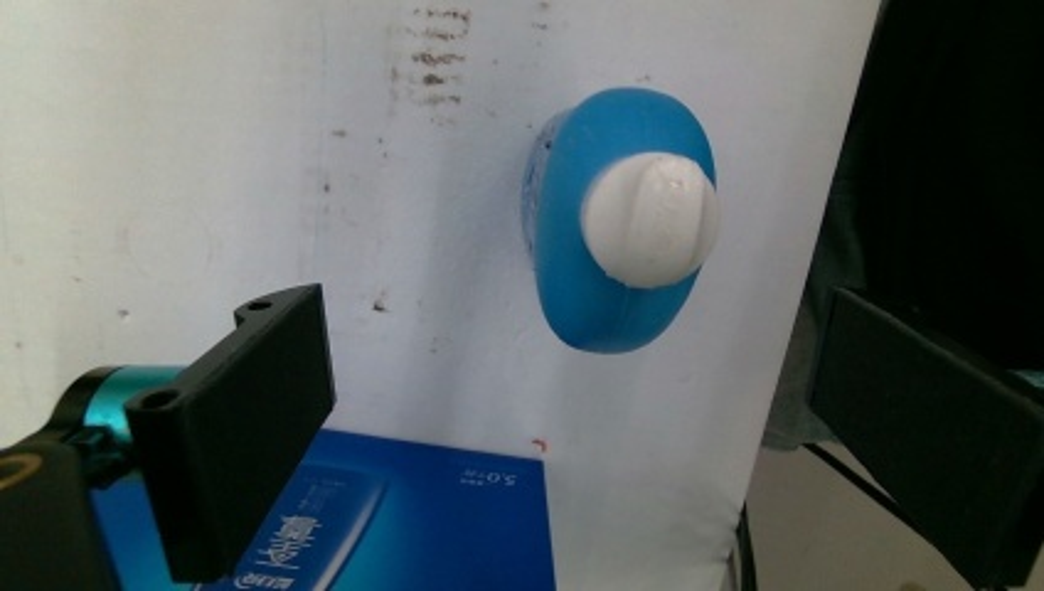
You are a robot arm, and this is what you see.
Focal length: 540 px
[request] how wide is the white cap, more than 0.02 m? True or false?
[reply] True.
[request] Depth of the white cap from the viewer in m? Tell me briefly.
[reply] The estimated depth of the white cap from the camera is 0.119 m.
